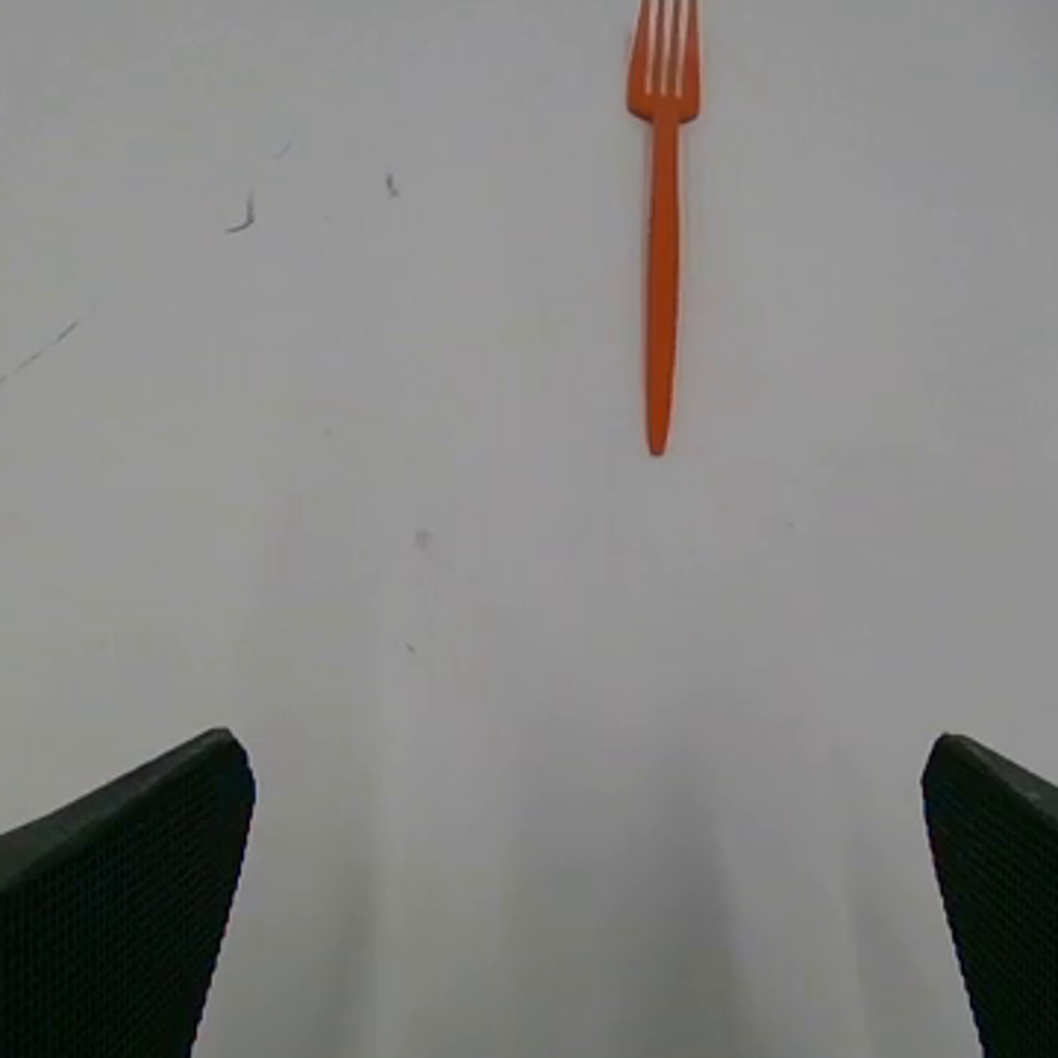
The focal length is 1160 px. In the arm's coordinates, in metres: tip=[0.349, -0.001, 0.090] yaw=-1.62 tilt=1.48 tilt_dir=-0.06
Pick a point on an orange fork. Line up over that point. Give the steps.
Orange fork: pixel (662, 80)
Spot straight below the gripper: (555, 962)
Gap right in the picture ≈ 0.026 m
Gap up in the picture ≈ 0.271 m
Picture right, in the arm's axes = (cos(yaw), sin(yaw)) = (cos(-1.62), sin(-1.62)) = (-0.049, -0.999)
Picture up, in the arm's axes = (-sin(yaw), cos(yaw)) = (0.999, -0.049)
Move = gap right × picture right + gap up × picture up = 0.026 × (-0.049, -0.999) + 0.271 × (0.999, -0.049) = (0.269, -0.039) m
Target = tip + move = (0.349, -0.001) + (0.269, -0.039) = (0.618, -0.040) m
Length of the move = √(0.269² + (-0.039)²) = 0.272 m
Lined up already (within 0.02 m)? 0.272 ≥ 0.02, so no
